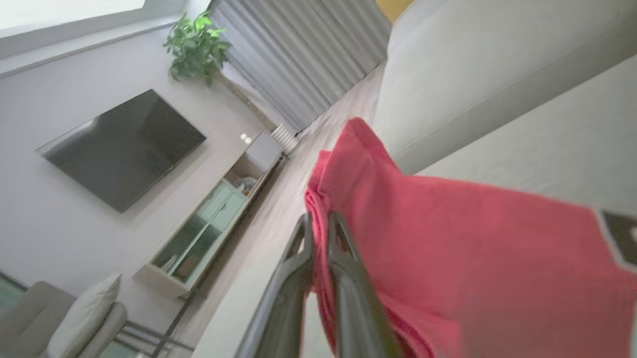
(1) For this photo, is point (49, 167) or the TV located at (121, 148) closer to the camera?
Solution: Point (49, 167)
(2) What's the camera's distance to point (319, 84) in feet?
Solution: 12.5 ft
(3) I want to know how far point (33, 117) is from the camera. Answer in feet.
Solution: 6.2 ft
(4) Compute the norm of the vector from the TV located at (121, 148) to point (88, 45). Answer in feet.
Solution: 3.8 ft
